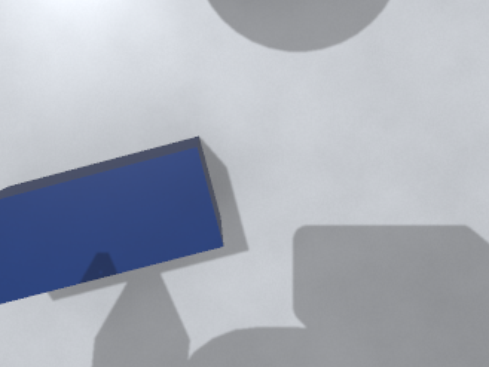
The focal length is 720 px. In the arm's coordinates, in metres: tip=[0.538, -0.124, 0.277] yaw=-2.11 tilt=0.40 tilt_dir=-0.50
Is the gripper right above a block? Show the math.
Block: pixel (95, 222)
Where the gripper would land: (178, 140)
Offset right in the picture ≈ -0.024 m
Offset up in the picture ≈ -0.022 m
Picture right, in the arm's axes = (cos(yaw), sin(yaw)) = (cos(-2.11), sin(-2.11)) = (-0.513, -0.858)
Picture up, in the arm's axes = (-sin(yaw), cos(yaw)) = (0.858, -0.513)
Move = offset right * picture right + offset up * picture up = -0.024 * (-0.513, -0.858) + (-0.022) * (0.858, -0.513) = (-0.007, 0.032) m
Goal = tip + move = (0.538, -0.124) + (-0.007, 0.032) = (0.531, -0.092) m
Distance to move = sqrt((-0.007)^2 + 0.032^2) = 0.033 m
Lined up (within 0.02 m)? 0.033 >= 0.02, so no
